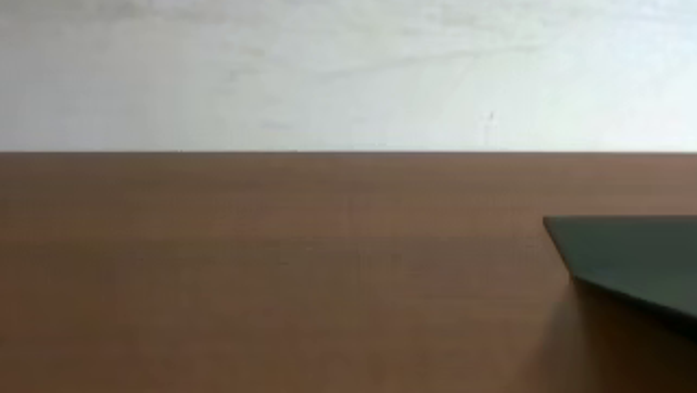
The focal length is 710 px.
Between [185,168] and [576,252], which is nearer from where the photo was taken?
[576,252]

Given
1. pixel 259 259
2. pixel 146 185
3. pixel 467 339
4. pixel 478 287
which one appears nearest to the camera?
pixel 467 339

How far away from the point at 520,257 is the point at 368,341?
0.143 m

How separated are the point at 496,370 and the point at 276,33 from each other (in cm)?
34.5

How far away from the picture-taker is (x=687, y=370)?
37.6cm

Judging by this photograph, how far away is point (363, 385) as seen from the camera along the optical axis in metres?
0.370

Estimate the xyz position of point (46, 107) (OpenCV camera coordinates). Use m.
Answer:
(-0.252, -0.074, 0.621)

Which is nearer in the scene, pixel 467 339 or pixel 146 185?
pixel 467 339

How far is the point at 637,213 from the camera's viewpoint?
54.0 cm

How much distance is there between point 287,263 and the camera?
1.572ft

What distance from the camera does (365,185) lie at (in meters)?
0.585

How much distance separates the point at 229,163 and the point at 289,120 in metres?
0.065

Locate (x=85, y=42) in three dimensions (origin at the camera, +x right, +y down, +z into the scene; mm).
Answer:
(-210, -123, 597)

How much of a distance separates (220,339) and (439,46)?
12.76 inches

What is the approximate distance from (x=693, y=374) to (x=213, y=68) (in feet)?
1.432

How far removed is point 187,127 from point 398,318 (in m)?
0.299

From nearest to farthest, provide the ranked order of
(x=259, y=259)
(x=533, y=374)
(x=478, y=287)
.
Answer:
(x=533, y=374), (x=478, y=287), (x=259, y=259)

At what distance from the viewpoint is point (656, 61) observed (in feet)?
1.994

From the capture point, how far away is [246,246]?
0.500 meters

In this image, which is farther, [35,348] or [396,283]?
[396,283]

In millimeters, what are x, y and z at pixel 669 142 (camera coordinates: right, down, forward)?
(302, -51, 643)

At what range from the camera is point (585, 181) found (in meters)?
0.594

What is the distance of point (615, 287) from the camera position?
1.431ft
